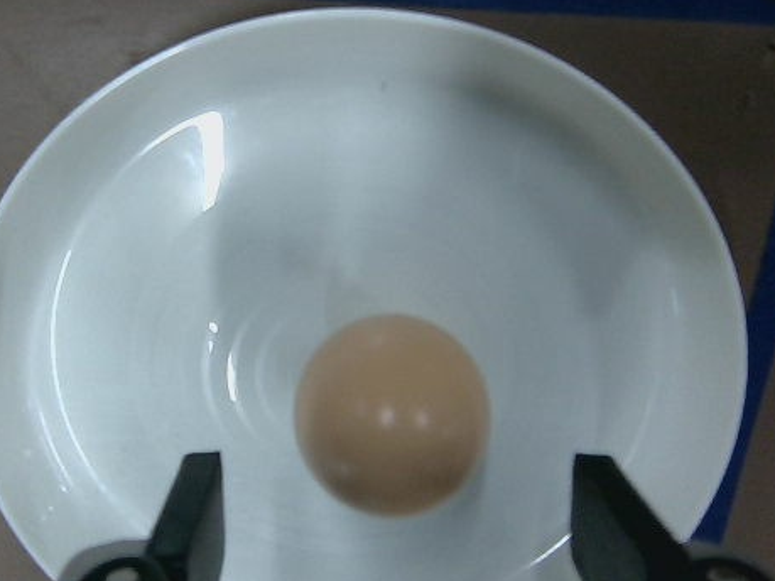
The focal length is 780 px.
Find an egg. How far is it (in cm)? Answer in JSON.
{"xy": [390, 397], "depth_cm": 19.9}
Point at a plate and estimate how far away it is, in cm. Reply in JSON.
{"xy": [298, 176], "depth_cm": 18.4}
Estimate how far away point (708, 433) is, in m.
0.191
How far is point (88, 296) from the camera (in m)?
0.195
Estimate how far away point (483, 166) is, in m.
0.181
